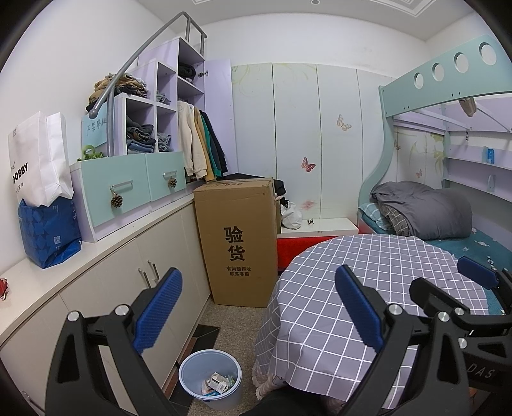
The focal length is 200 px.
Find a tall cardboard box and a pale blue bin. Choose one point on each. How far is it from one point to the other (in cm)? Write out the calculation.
Tall cardboard box: pixel (235, 212), depth: about 107.5 cm
Pale blue bin: pixel (198, 367), depth: about 63.9 cm
Gap in the image plane: about 69.3 cm
Depth gap = 107.5 - 63.9 = 43.6 cm
Straight-line distance = sqrt(gap in the image plane^2 + depth gap^2) = sqrt(69.3^2 + 43.6^2) = 81.9 cm
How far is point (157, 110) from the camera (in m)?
0.944
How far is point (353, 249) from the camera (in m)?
0.537
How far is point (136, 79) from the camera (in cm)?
68.4
